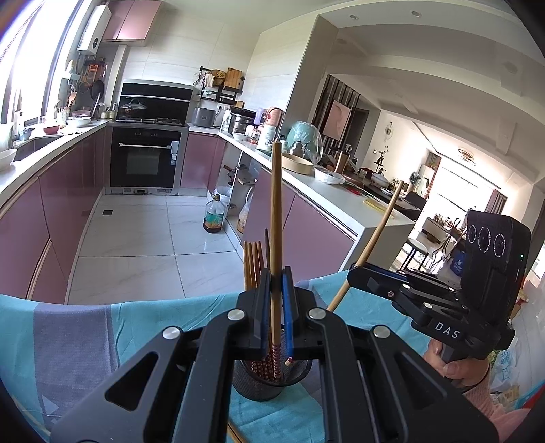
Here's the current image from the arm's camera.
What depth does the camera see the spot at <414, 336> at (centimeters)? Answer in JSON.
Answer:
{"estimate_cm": 38.0}
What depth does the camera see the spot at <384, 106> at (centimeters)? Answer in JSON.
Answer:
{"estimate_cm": 371.5}
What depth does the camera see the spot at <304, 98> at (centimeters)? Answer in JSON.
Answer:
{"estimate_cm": 162.2}
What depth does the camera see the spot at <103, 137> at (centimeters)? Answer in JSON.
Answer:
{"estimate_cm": 141.1}
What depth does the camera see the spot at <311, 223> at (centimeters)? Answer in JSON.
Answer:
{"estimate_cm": 95.6}
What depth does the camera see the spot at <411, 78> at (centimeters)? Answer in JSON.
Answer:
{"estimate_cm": 166.1}
